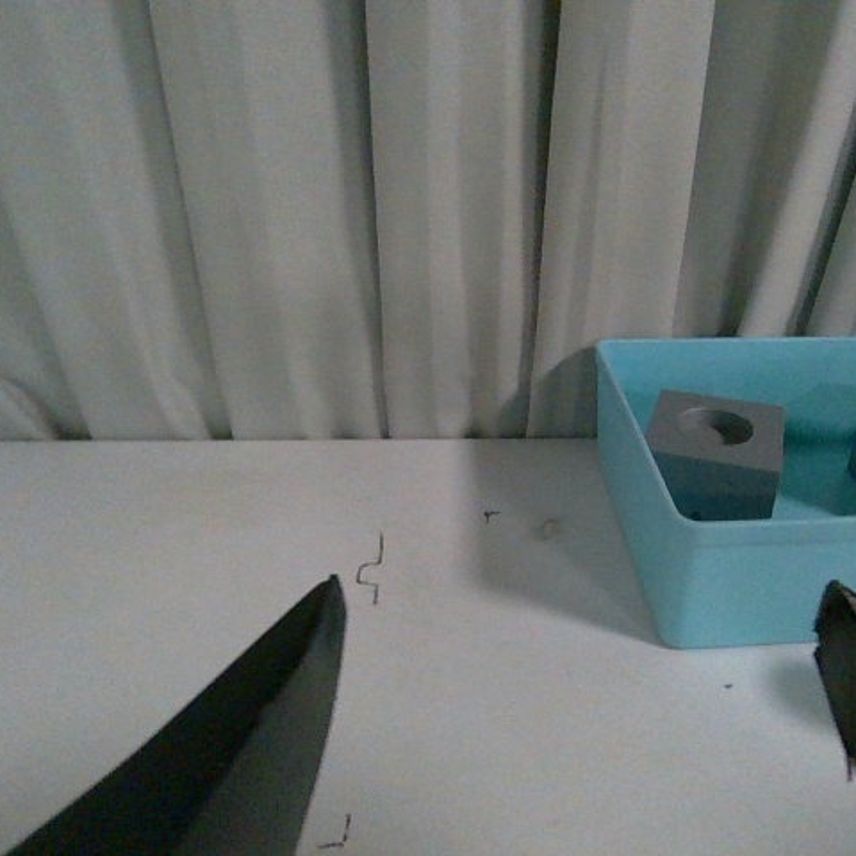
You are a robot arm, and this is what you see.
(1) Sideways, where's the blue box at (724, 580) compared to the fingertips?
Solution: 115 millimetres right.
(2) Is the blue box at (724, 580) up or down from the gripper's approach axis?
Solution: Move the gripper down.
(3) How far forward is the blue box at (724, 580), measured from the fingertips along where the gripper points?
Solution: Looks like 221 millimetres.
